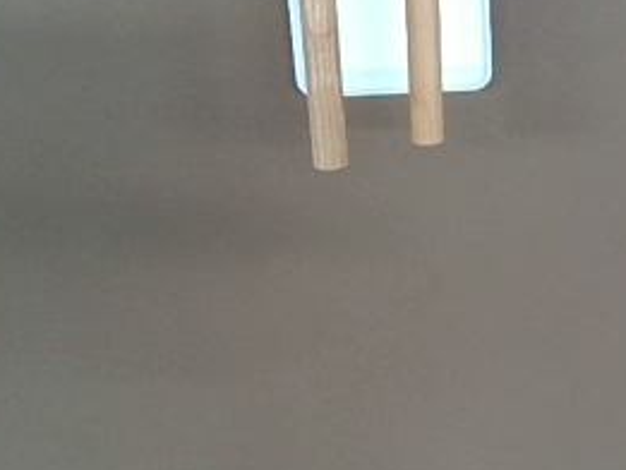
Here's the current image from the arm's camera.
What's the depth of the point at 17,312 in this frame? About 58.6 cm
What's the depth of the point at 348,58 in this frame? About 48.8 cm
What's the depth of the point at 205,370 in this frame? About 58.4 cm
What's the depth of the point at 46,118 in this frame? About 53.8 cm
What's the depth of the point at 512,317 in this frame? About 54.4 cm
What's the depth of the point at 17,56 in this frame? About 52.6 cm
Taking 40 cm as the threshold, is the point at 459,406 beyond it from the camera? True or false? True
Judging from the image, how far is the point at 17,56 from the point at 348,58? About 18.3 cm
